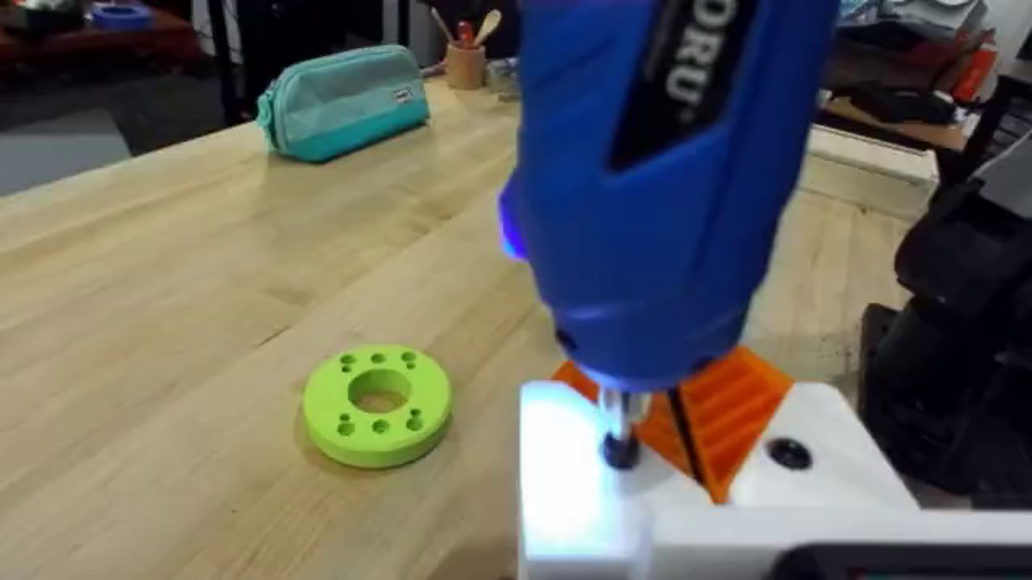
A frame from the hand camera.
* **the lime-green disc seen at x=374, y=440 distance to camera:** 322 millimetres
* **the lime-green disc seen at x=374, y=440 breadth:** 84 millimetres
